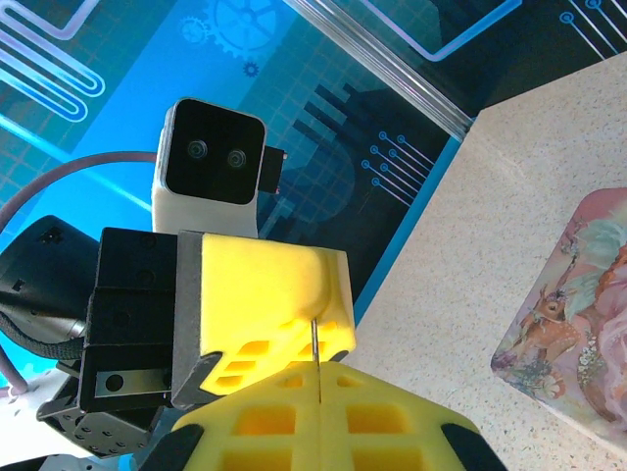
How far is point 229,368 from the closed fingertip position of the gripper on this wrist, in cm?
3.1

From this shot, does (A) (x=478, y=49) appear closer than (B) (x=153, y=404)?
No

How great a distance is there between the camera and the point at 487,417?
0.386m

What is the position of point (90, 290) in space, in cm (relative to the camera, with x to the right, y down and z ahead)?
(-11.8, 2.7, 20.1)

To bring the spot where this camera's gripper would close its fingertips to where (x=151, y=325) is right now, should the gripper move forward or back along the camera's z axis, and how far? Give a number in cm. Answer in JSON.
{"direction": "forward", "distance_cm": 5.3}

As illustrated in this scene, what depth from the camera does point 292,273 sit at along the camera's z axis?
3.91 inches

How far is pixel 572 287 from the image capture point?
11.23 inches

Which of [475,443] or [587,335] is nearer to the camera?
[475,443]

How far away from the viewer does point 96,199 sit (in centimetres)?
67.2

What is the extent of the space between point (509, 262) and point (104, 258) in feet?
1.533

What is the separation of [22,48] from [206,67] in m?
0.293

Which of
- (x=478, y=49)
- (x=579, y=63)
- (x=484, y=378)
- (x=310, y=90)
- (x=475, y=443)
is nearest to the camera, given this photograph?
(x=475, y=443)

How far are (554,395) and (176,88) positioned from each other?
71.7 cm

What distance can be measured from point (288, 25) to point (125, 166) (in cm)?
41.4

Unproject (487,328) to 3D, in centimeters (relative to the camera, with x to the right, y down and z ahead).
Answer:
(20.4, 10.5, 45.2)

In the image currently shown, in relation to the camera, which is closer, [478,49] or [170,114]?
[170,114]

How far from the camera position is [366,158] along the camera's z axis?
808 millimetres

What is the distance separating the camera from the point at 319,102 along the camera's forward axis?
775 mm

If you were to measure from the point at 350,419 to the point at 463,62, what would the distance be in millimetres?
760

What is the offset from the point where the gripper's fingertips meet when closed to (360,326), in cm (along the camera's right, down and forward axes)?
(8.3, 12.8, 62.8)

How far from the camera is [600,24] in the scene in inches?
19.57

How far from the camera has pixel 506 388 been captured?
15.20 inches

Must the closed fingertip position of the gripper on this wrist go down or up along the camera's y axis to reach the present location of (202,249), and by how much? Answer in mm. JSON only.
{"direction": "up", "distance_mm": 32}

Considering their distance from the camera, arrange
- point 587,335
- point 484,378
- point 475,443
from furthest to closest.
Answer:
point 484,378, point 587,335, point 475,443

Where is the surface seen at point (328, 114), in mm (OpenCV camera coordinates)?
(28, -255, 782)

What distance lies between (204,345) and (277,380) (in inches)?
1.08

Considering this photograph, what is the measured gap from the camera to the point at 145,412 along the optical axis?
0.233m
